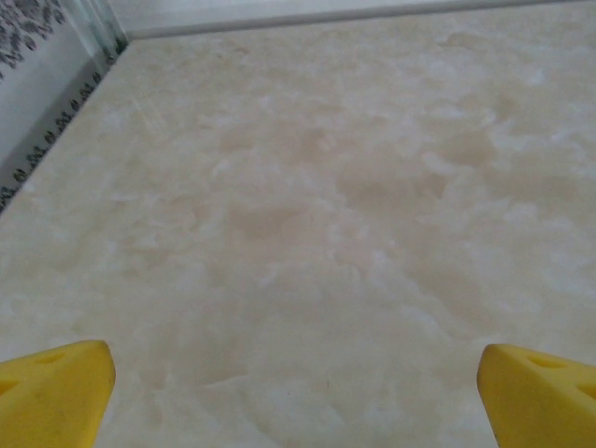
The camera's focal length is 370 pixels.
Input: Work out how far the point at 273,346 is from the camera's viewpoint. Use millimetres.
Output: ~192 millimetres.
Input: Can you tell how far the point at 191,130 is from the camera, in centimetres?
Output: ~31.6 centimetres.
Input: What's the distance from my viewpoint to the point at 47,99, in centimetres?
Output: ~40.5 centimetres.
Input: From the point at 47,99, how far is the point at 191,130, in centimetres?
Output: ~21.7 centimetres.
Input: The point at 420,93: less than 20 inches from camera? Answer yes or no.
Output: Yes.
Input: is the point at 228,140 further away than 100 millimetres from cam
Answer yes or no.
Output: Yes.
